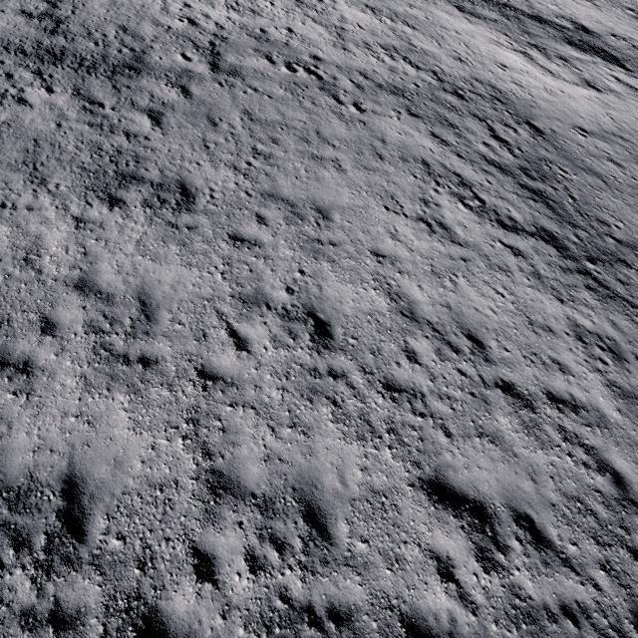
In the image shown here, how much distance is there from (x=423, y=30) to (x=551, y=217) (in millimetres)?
16422

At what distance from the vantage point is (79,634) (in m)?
4.62

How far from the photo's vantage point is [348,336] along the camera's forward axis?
790 cm

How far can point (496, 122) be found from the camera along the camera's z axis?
14.9m

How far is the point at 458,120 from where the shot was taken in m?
14.5

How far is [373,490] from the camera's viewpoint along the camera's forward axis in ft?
20.2

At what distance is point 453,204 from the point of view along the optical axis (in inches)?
443

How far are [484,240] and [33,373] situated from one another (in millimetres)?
12497

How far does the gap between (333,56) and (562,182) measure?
40.5ft

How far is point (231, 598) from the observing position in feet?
16.6

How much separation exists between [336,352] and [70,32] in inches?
709

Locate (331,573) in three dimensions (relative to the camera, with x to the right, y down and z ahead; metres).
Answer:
(0.21, 4.31, 5.39)

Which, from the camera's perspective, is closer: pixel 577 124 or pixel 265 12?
pixel 577 124

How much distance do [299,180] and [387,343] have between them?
21.0 ft

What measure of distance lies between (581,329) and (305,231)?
27.7 ft

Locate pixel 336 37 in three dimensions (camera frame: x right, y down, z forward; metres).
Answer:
(0.95, -15.27, 17.30)

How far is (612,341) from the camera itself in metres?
9.05

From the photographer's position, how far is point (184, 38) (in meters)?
14.8

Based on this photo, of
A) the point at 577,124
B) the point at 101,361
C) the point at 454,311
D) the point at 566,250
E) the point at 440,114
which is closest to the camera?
the point at 101,361

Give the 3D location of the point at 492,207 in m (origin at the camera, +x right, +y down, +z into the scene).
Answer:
(6.27, -4.00, 11.49)

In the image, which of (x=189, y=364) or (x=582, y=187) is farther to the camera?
(x=582, y=187)

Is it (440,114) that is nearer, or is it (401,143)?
(401,143)

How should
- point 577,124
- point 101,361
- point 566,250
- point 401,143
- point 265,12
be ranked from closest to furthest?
1. point 101,361
2. point 566,250
3. point 401,143
4. point 577,124
5. point 265,12
